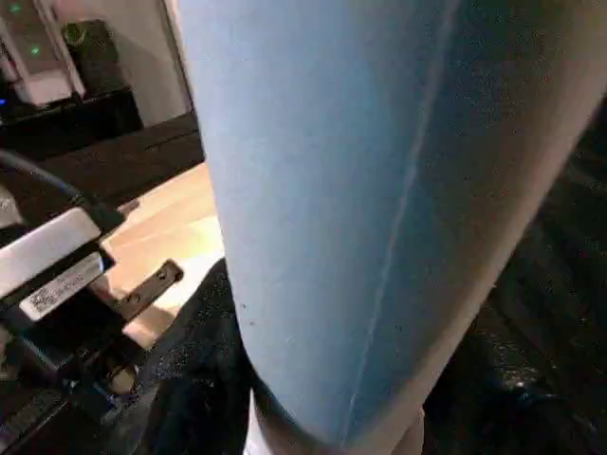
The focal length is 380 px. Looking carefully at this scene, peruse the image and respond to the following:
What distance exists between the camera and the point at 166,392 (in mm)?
61

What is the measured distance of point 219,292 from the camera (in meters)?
0.083

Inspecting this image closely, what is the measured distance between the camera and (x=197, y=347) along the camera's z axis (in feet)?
0.227

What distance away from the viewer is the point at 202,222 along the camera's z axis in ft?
1.304

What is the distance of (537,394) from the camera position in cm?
6.5

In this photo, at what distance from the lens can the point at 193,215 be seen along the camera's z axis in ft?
1.333

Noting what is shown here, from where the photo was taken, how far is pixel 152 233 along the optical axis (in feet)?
1.241

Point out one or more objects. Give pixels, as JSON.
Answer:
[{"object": "held leg", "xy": [379, 189]}]

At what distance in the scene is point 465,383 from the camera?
0.249ft
